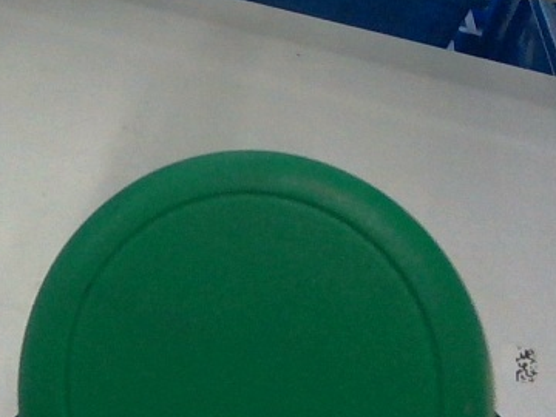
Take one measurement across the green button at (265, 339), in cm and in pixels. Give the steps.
Real size ≈ 5.0 cm
Edge pixels: (23, 339), (485, 339)
Apparent size = 485 - 23 = 462 px
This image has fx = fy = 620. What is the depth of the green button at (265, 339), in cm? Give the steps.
Depth = focal length × real size / apparent size = 620 × 5.0 / 462 = 6.7 cm
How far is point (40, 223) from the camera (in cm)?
32.0
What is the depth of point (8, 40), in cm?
40.3
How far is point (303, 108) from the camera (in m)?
0.395
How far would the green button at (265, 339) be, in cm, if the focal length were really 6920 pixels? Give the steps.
Depth = focal length × real size / apparent size = 6920 × 5.0 / 462 = 74.9 cm
